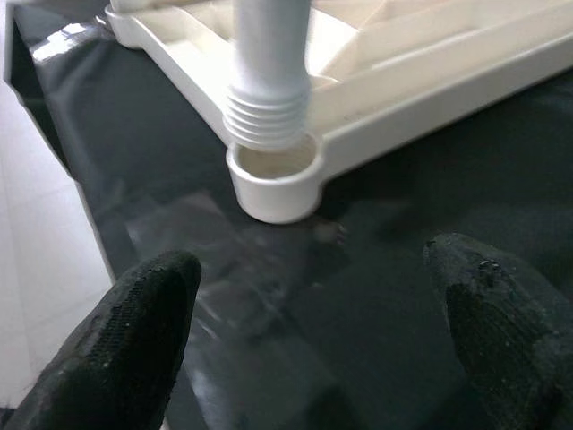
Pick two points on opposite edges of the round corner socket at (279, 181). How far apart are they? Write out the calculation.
True span ≈ 4.9 cm
Edges: (234, 187), (321, 176)
Span in the image = sqrt((321 - 234)^2 + (187 - 176)^2) = 88 px
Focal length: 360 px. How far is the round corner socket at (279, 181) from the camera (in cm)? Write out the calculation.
Distance = focal length * true span / span in the image = 360 * 4.9 / 88 = 20.0 cm
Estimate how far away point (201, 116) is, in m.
0.277
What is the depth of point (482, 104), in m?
0.260
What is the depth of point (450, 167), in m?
0.232
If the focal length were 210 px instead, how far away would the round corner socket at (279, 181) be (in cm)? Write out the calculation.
Distance = focal length * true span / span in the image = 210 * 4.9 / 88 = 11.7 cm
